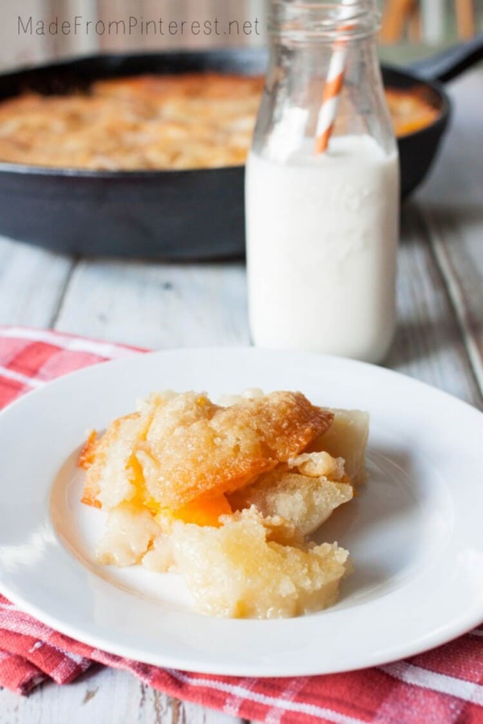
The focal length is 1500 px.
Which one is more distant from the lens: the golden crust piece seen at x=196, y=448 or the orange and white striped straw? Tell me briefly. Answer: It would be the orange and white striped straw.
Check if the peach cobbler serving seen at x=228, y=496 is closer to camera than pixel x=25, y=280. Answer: Yes
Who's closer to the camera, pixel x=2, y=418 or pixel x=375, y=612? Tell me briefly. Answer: Pixel x=375, y=612 is closer.
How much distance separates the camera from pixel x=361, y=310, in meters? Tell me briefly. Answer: I'd estimate 0.684 metres.
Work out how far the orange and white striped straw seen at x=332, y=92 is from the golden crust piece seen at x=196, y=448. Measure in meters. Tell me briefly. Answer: Roughly 0.199 metres in a straight line.
